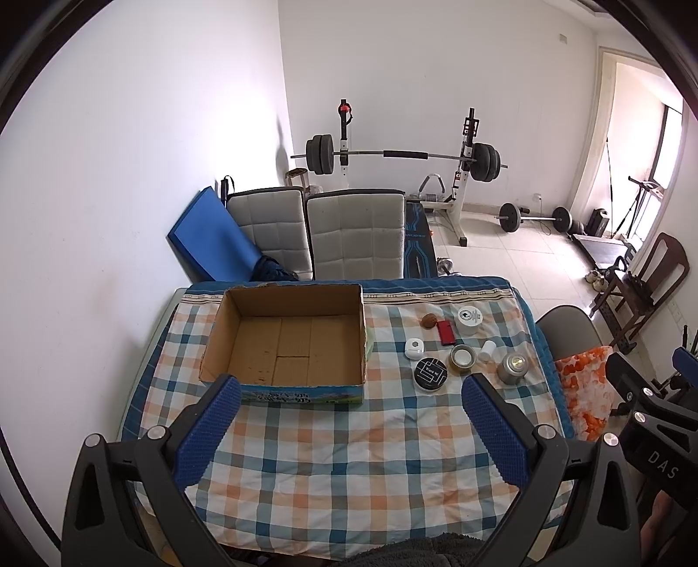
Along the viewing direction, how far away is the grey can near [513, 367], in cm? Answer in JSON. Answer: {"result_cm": 49}
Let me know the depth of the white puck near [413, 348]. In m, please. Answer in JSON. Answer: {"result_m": 0.57}
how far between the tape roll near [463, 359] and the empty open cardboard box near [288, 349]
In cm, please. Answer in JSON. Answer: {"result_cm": 39}
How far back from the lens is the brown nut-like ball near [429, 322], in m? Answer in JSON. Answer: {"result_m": 0.62}
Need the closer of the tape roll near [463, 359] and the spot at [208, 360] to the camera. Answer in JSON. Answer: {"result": "spot at [208, 360]"}
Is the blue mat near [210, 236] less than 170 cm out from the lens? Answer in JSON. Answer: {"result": true}
